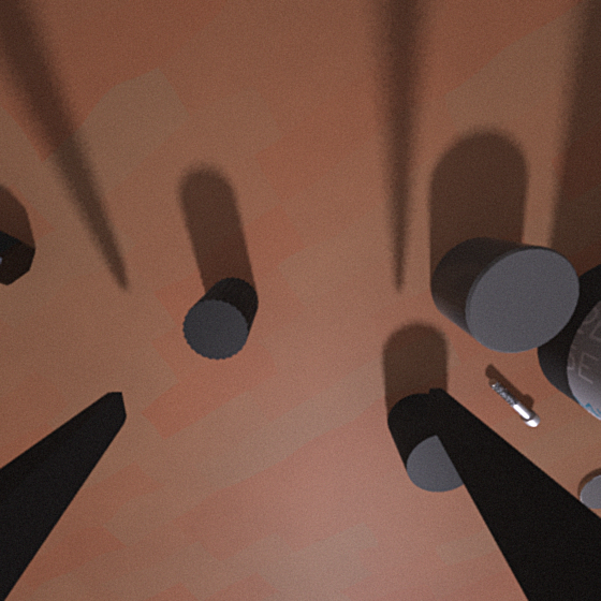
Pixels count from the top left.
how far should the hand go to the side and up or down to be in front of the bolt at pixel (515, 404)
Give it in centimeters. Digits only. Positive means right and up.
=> (+9.9, -1.8)
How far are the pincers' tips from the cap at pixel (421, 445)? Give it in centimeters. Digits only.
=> 5.5
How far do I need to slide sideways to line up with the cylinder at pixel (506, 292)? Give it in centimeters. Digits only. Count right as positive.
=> +6.9
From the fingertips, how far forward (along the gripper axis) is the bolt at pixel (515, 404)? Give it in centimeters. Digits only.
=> 2.2
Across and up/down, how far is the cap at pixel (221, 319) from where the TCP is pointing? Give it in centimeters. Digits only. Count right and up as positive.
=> (-1.6, +3.0)
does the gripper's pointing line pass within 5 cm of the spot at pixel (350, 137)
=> No.
